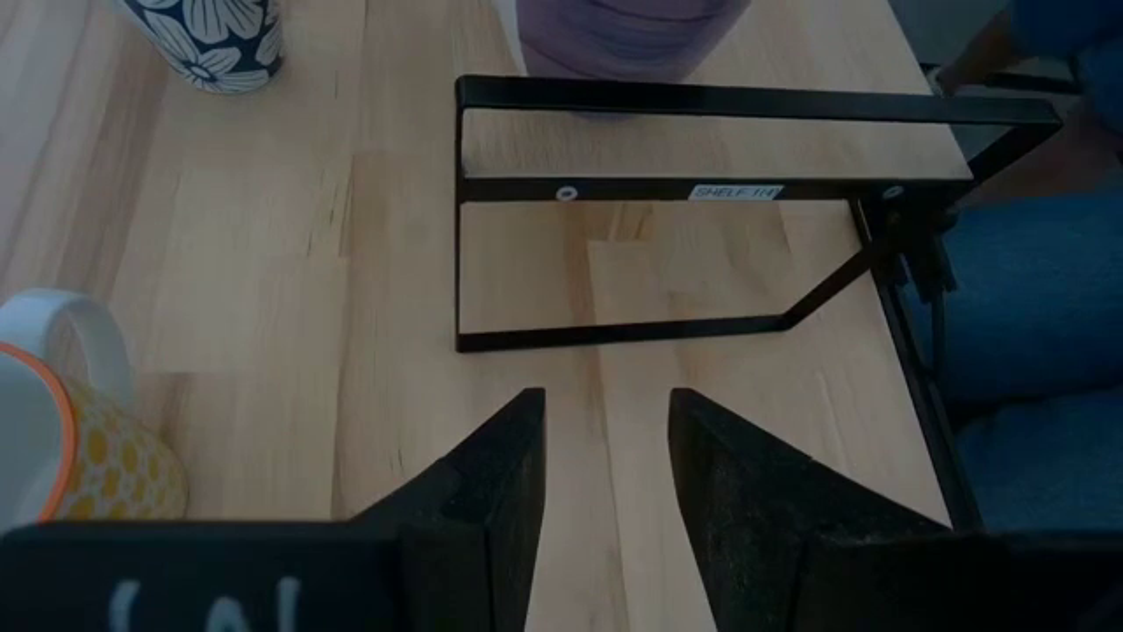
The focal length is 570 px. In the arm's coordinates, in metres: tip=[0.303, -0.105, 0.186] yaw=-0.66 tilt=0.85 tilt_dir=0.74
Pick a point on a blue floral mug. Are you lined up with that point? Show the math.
Blue floral mug: pixel (216, 35)
Spot straight below the gripper: (516, 543)
Gap right in the picture ≈ -0.178 m
Gap up in the picture ≈ 0.243 m
Picture right, in the arm's axes = (cos(yaw), sin(yaw)) = (cos(-0.66), sin(-0.66)) = (0.790, -0.613)
Picture up, in the arm's axes = (-sin(yaw), cos(yaw)) = (0.613, 0.790)
Move = gap right · picture right + gap up · picture up = -0.178 · (0.790, -0.613) + 0.243 · (0.613, 0.790) = (0.008, 0.301) m
Target = tip + move = (0.303, -0.105) + (0.008, 0.301) = (0.311, 0.196) m
Distance to move = √(0.008² + 0.301²) = 0.301 m
Lined up (within 0.02 m)? 0.301 ≥ 0.02, so no
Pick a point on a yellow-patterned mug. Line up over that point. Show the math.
Yellow-patterned mug: pixel (88, 467)
Spot straight below the gripper: (516, 543)
Gap right in the picture ≈ -0.142 m
Gap up in the picture ≈ 0.007 m
Picture right, in the arm's axes = (cos(yaw), sin(yaw)) = (cos(-0.66), sin(-0.66)) = (0.790, -0.613)
Picture up, in the arm's axes = (-sin(yaw), cos(yaw)) = (0.613, 0.790)
Move = gap right · picture right + gap up · picture up = -0.142 · (0.790, -0.613) + 0.007 · (0.613, 0.790) = (-0.108, 0.093) m
Target = tip + move = (0.303, -0.105) + (-0.108, 0.093) = (0.195, -0.012) m
Distance to move = √((-0.108)² + 0.093²) = 0.143 m
Lined up to begin with (within 0.02 m)? 0.143 ≥ 0.02, so no
